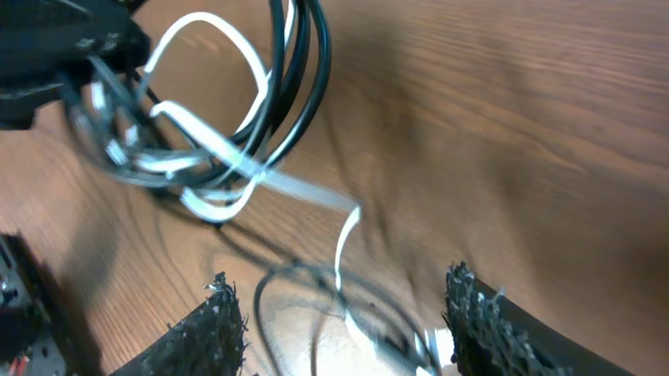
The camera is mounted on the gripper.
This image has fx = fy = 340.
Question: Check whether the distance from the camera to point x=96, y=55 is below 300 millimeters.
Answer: yep

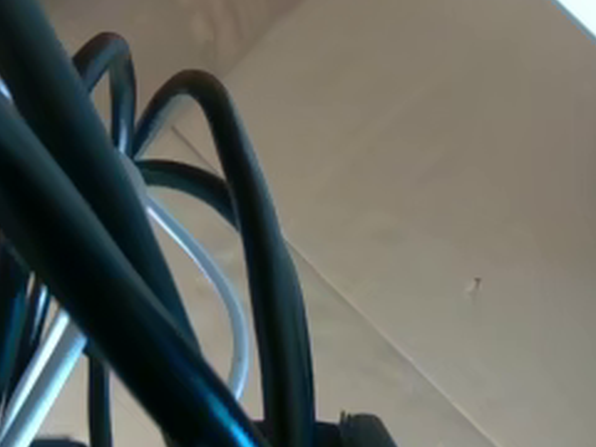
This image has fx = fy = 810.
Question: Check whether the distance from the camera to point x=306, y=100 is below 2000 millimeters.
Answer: yep

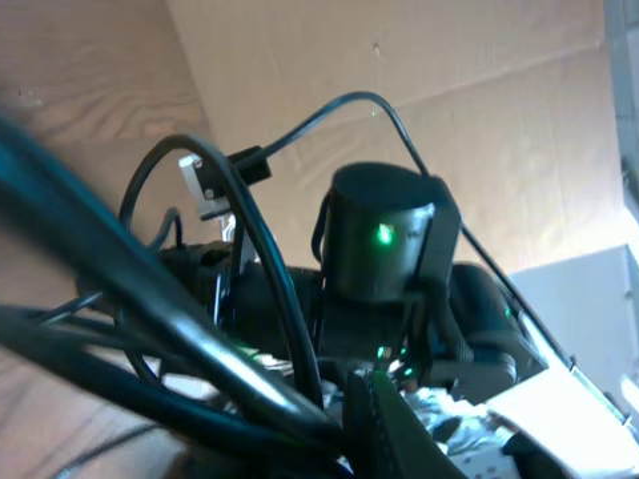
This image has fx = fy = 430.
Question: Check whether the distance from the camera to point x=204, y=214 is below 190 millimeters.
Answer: nope

